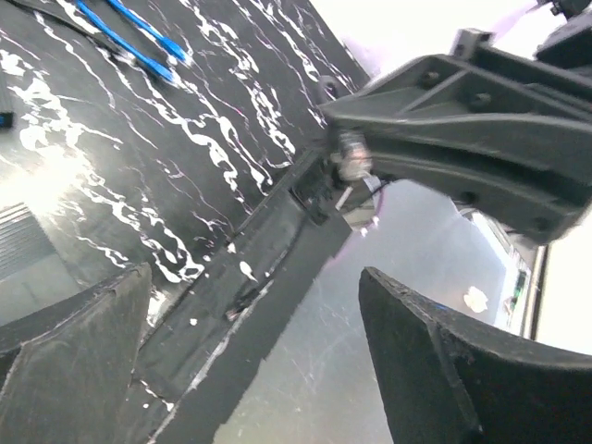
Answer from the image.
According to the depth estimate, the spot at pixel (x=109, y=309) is 4 inches from the camera.
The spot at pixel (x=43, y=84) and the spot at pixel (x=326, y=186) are 15 inches apart.
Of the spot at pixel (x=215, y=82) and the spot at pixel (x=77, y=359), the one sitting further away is the spot at pixel (x=215, y=82).
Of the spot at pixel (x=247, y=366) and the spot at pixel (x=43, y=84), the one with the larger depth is the spot at pixel (x=247, y=366).
